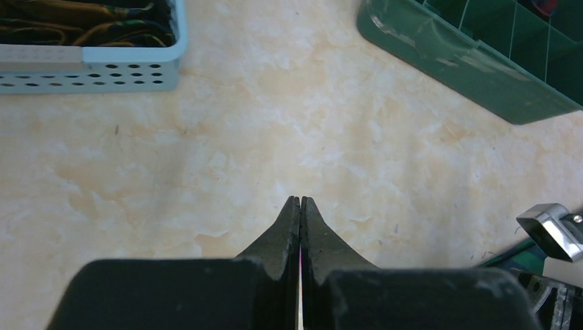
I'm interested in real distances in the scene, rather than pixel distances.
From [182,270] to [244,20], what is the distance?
13.70 inches

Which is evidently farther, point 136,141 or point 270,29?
point 270,29

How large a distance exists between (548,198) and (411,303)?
52.5 centimetres

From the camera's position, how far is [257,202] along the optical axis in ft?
0.985

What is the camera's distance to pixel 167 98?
295 millimetres

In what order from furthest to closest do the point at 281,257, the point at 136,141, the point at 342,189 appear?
the point at 342,189 > the point at 136,141 > the point at 281,257

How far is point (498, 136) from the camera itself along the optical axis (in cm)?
42.0

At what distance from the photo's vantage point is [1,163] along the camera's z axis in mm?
246

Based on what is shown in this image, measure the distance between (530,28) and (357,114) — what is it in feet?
0.885

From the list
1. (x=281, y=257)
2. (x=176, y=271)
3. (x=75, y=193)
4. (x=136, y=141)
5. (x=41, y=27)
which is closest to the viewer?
(x=176, y=271)

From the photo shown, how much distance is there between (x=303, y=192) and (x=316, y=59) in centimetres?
15.2

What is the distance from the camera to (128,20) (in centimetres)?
23.7

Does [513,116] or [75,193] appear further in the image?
[513,116]

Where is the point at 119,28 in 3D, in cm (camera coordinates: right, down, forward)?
(-12.8, -10.1, 23.7)

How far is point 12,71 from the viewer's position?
8.65 inches

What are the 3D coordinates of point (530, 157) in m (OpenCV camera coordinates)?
(0.336, -0.011, 0.431)

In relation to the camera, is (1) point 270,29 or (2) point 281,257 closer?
(2) point 281,257

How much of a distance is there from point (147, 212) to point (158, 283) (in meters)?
0.262

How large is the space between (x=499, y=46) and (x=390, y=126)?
0.638 ft

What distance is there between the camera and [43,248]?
0.243 m

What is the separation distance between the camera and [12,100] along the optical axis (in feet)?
0.842

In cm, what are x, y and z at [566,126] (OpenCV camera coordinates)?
(42.5, -6.0, 47.2)

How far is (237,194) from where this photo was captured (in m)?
0.296
